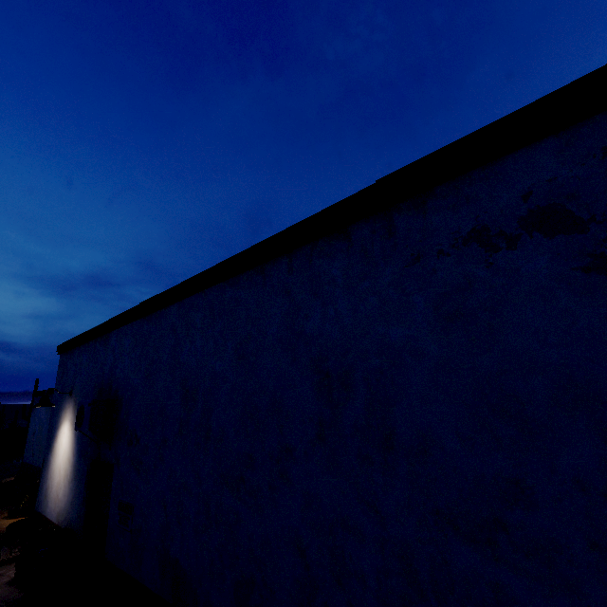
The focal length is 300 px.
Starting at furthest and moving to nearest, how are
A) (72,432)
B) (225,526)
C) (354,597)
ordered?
(72,432) → (225,526) → (354,597)

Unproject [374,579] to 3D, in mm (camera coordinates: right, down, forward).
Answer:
(544, 2121, 2336)

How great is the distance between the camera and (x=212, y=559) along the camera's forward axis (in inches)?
137

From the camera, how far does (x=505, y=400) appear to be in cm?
202

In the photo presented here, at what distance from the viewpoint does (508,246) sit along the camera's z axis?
7.13ft

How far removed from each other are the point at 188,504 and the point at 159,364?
216 centimetres

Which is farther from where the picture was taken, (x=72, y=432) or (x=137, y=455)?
(x=72, y=432)

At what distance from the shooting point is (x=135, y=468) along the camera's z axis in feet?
16.3

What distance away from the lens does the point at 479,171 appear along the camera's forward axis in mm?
2395

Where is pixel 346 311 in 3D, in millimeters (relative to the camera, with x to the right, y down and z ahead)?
(418, 78, 2939)

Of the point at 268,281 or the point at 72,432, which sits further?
the point at 72,432

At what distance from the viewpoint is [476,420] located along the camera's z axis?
6.89ft

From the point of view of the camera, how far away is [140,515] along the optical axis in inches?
181

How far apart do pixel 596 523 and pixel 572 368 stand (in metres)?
0.83

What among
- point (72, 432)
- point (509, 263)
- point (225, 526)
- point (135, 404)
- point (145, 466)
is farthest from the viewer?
point (72, 432)

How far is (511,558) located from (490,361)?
1180mm

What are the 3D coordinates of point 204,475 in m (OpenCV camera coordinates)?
(-1.25, 2.18, 3.84)

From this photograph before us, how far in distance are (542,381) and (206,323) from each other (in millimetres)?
3870

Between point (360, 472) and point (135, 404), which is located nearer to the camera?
point (360, 472)

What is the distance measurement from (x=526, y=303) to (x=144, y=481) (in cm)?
553

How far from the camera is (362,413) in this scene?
2641 millimetres

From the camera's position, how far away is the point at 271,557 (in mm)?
2967

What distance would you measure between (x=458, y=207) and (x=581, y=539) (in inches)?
88.1
